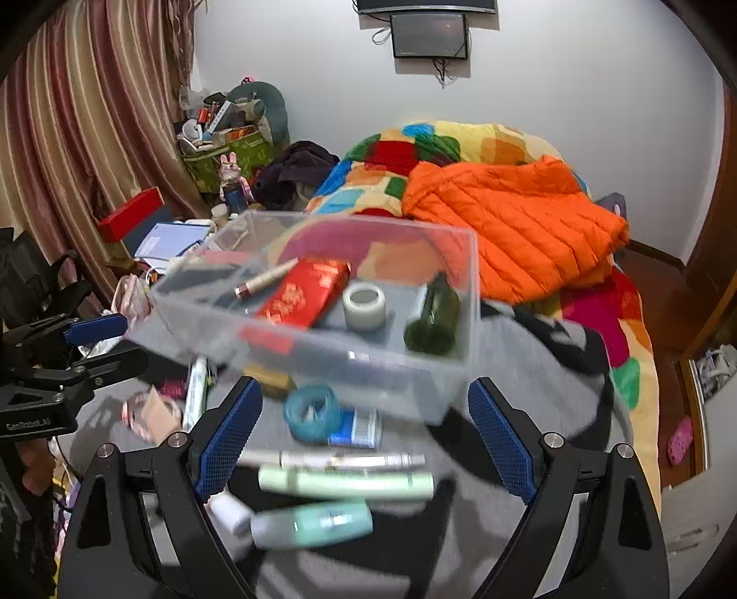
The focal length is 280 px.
<question>Relative to the camera, is the spot at pixel x=403, y=409 nearer than the spot at pixel x=371, y=114? Write 1 for yes and 0 for no.</question>
<answer>1</answer>
<question>What distance separates the spot at pixel x=194, y=93 from the camera?</question>
<answer>roughly 133.9 centimeters</answer>
<question>If I'm looking through this camera, how far away is the spot at pixel x=228, y=368?</question>
<answer>roughly 23.0 centimeters</answer>
<question>Estimate depth: the spot at pixel x=150, y=143.</question>
<answer>roughly 117.3 centimeters</answer>
<question>Distance between the spot at pixel x=228, y=368 and the spot at pixel x=194, y=93 please</question>
<answer>roughly 221.3 centimeters</answer>
<question>How far away does the spot at pixel x=291, y=210 sit from the point where this was shot?</question>
<answer>roughly 96.7 centimeters</answer>
<question>Give me the range from the camera to the spot at pixel x=580, y=278.</question>
<answer>roughly 40.4 centimeters</answer>
<question>distance from the spot at pixel x=580, y=278 to the spot at pixel x=403, y=409?</question>
<answer>roughly 44.4 centimeters</answer>
